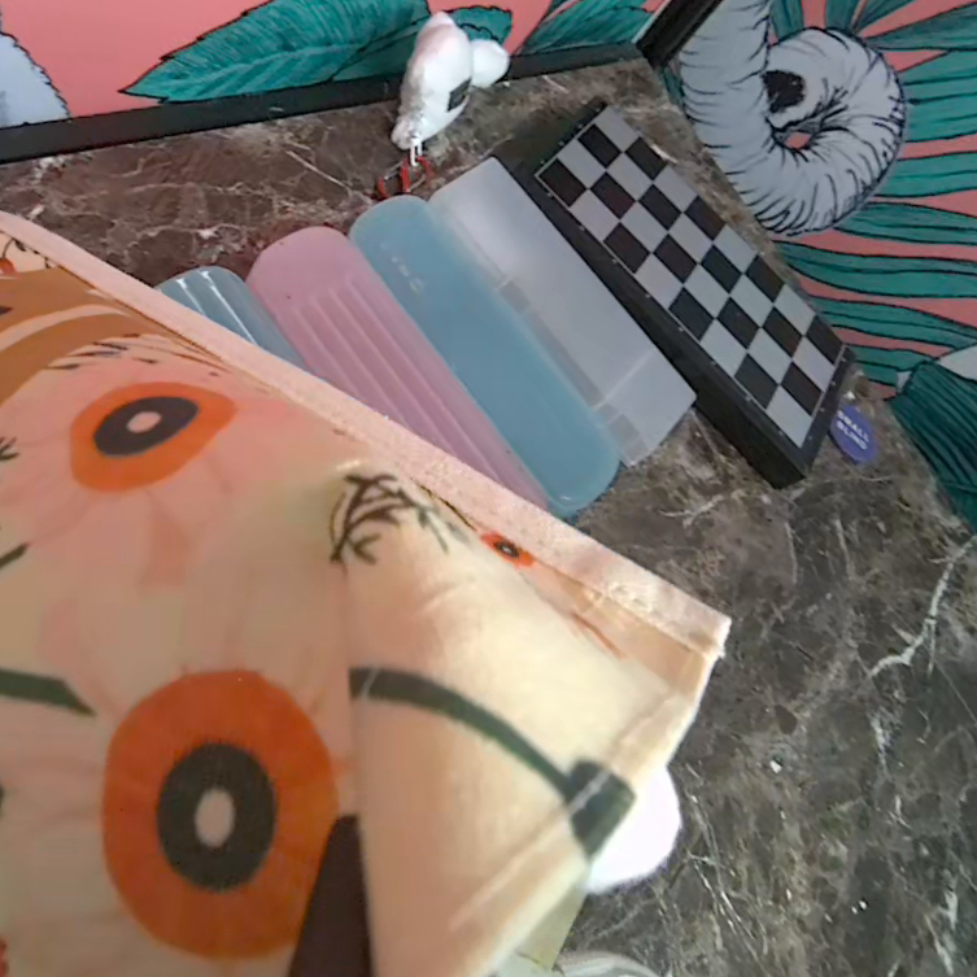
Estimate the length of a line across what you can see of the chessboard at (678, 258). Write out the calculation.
Physical size ≈ 27.9 cm
Endpoints: (577, 130), (823, 442)
Size in the image = √((823 - 577)² + (442 - 130)²) = 397 px
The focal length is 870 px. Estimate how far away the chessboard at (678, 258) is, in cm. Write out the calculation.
Depth = focal length × physical size / size in the image = 870 × 27.9 / 397 = 61.1 cm
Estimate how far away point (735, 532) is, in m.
0.586
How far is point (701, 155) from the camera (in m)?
0.777
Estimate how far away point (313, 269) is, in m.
0.515
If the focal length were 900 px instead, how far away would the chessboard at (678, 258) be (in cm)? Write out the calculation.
Depth = focal length × physical size / size in the image = 900 × 27.9 / 397 = 63.2 cm
